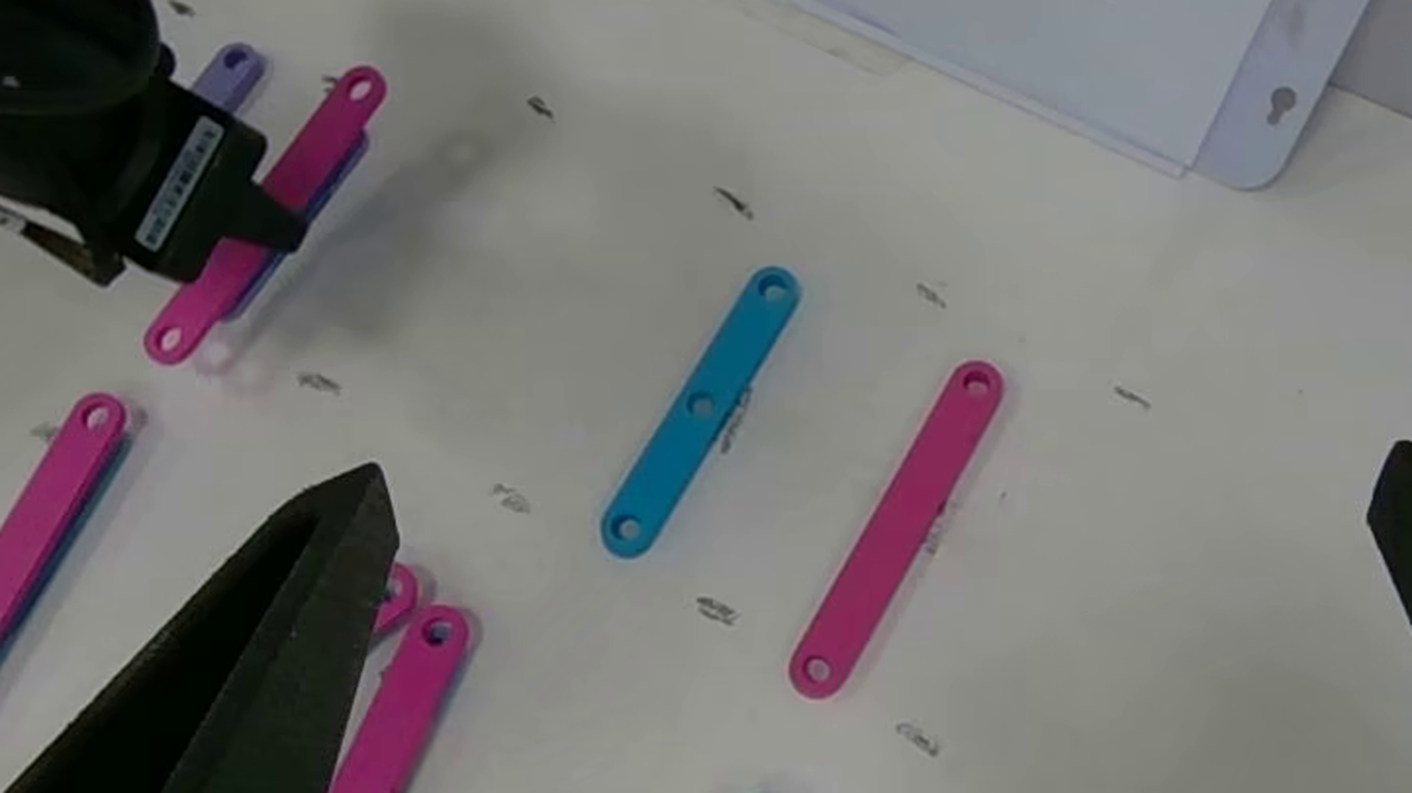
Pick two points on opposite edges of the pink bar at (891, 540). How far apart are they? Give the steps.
Physical span ~ 12.9 cm
Edges: (805, 693), (991, 365)
Span in pixels = sqrt((991 - 805)**2 + (693 - 365)**2) = 377 px
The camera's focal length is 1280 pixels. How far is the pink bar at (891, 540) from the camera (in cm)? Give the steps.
Distance = focal length * physical span / span in pixels = 1280 * 12.9 / 377 = 43.8 cm
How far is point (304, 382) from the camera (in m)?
0.46
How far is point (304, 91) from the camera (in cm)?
50.5
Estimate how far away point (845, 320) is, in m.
0.45
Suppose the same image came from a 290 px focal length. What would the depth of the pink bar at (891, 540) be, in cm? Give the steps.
Distance = focal length * physical span / span in pixels = 290 * 12.9 / 377 = 9.9 cm
